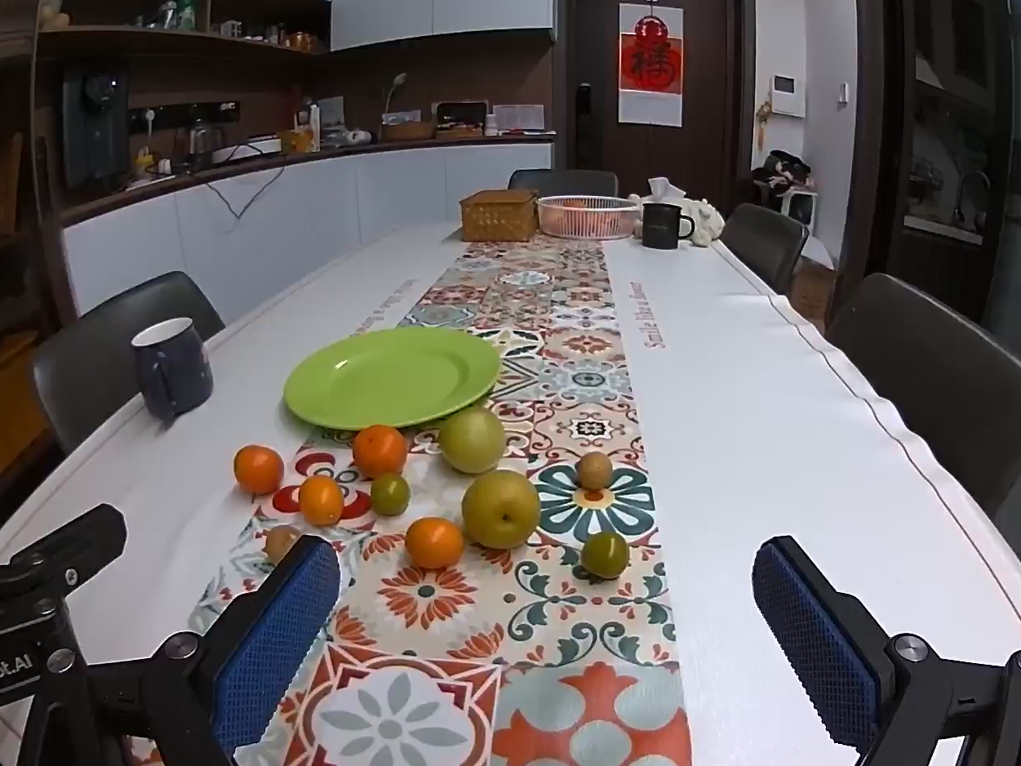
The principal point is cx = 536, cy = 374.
[request] Please state where the apple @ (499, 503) is relative to the camera as three numbers (x, y, z) in centimeters, using axes x right, y down, z forward.
[reply] (-2.7, 6.6, 28.8)
[request] Can you work out the 3D position of the black mug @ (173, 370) relative to the camera? Please use x right, y down, z forward and give the numbers in centimeters.
[reply] (-38.7, -2.0, 41.8)
